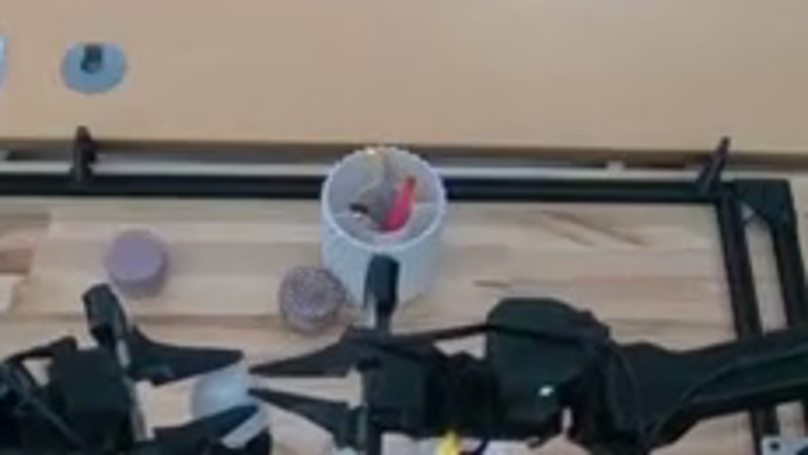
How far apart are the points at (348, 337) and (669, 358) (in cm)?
21.5
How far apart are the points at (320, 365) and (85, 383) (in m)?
0.159
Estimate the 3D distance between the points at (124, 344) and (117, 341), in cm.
1.0
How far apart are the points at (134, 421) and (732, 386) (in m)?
0.398
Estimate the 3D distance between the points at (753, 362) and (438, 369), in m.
0.201
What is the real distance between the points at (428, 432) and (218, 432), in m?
0.155
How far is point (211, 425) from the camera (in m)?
0.763
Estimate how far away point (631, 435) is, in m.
0.744
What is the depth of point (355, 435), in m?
0.752
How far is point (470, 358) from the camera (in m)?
0.759
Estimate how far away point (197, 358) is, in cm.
77.9
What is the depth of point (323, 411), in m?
0.754
